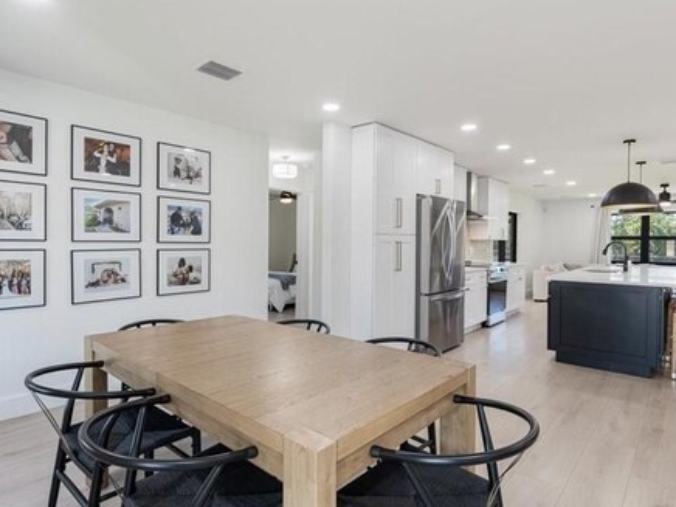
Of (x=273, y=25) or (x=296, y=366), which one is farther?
(x=273, y=25)

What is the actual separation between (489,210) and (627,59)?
4528 millimetres

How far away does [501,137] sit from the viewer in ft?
14.5

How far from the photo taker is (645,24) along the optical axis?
212 centimetres

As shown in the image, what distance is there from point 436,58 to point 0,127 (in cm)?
292

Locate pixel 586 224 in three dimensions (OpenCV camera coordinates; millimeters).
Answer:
(5987, -723, 10099)

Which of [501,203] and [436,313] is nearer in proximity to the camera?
[436,313]

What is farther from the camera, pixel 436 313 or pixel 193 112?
pixel 436 313

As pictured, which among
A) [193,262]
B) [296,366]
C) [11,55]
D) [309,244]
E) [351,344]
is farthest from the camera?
[309,244]

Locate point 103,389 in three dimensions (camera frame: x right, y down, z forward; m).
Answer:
(-1.18, 0.68, 2.11)

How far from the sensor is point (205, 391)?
1.37 metres

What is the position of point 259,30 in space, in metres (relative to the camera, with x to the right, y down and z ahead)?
(-0.42, -1.21, 2.22)

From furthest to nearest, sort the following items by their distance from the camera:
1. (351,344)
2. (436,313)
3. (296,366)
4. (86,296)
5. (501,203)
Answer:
(501,203), (436,313), (86,296), (351,344), (296,366)

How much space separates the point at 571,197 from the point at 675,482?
9.06 metres

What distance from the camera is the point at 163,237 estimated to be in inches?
145

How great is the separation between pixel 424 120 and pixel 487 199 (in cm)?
352

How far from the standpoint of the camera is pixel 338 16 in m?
2.08

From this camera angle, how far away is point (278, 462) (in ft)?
3.68

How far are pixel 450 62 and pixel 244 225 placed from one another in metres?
2.55

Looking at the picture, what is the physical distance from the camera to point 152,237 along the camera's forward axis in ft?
11.9

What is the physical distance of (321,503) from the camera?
3.26 ft

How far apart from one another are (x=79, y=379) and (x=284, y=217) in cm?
851

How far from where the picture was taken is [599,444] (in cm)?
264
